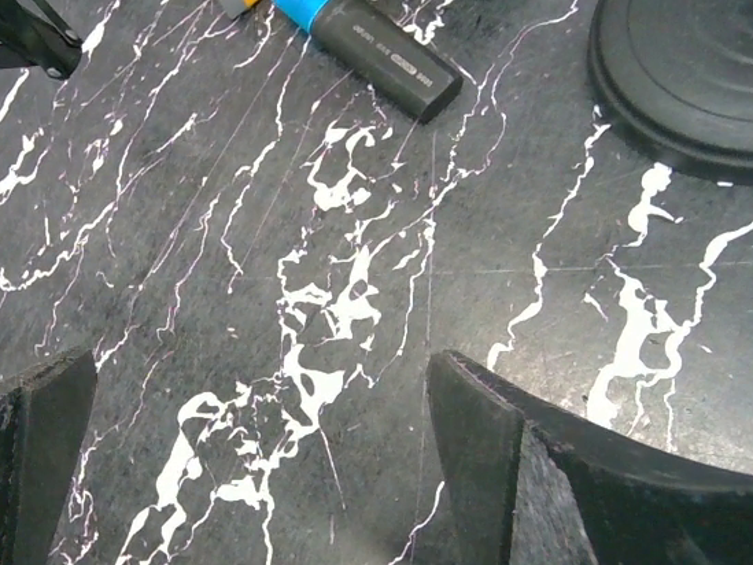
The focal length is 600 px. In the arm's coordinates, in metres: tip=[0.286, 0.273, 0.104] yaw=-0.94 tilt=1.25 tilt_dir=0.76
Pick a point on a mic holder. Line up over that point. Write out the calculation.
Mic holder: at (728, 80)
Where the gripper would land: (356, 411)
Gap right in the picture ≈ 0.140 m
Gap up in the picture ≈ 0.096 m
Picture right, in the arm's axes = (cos(yaw), sin(yaw)) = (cos(-0.94), sin(-0.94)) = (0.590, -0.808)
Picture up, in the arm's axes = (-sin(yaw), cos(yaw)) = (0.808, 0.590)
Move = gap right · picture right + gap up · picture up = 0.140 · (0.590, -0.808) + 0.096 · (0.808, 0.590) = (0.160, -0.056) m
New position = tip + move = (0.286, 0.273) + (0.160, -0.056) = (0.446, 0.217) m
Distance to move = √(0.160² + (-0.056)²) = 0.170 m
Lined up before moving (within 0.02 m)? 0.170 ≥ 0.02, so no
